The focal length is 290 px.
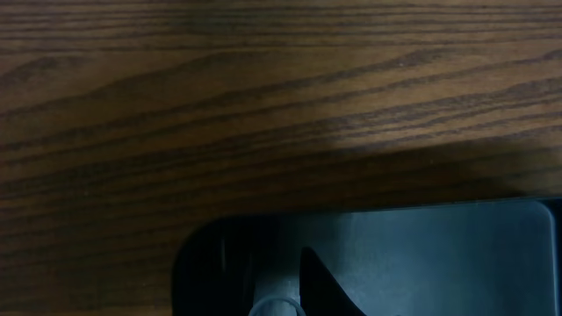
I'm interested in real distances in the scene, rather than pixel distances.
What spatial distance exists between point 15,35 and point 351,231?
0.195 metres

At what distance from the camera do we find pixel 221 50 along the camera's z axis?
0.144 m

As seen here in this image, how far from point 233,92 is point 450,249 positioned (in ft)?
0.444

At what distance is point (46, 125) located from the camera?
0.461 ft

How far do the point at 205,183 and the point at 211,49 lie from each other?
0.067m

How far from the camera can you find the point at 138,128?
0.142 m

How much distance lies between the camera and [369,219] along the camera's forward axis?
14.1 centimetres

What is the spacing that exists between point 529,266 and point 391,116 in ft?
0.339

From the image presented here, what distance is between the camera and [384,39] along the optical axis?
14.8 centimetres

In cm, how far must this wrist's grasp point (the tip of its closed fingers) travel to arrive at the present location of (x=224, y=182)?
5.7

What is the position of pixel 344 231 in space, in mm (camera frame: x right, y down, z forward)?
(35, 36, 141)

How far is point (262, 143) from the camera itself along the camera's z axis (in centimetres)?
14.2

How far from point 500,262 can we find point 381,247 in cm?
6.1

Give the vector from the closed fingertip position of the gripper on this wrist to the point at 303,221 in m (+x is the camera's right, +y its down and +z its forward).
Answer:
(0.014, -0.005, 0.044)

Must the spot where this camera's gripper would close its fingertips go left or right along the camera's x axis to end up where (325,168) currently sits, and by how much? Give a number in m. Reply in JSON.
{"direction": "right", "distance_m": 0.025}

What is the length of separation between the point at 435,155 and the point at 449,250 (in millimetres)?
49

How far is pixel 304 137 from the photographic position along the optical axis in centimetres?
14.3

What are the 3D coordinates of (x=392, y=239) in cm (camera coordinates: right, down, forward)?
(5.9, 4.0, 14.2)

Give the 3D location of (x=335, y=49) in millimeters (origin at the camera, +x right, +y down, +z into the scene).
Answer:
(31, -56, 146)

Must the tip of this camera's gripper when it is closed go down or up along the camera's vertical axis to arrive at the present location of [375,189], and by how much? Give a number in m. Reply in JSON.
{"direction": "up", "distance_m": 0.021}

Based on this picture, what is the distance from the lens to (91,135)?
14.1cm

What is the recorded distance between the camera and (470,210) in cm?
14.3
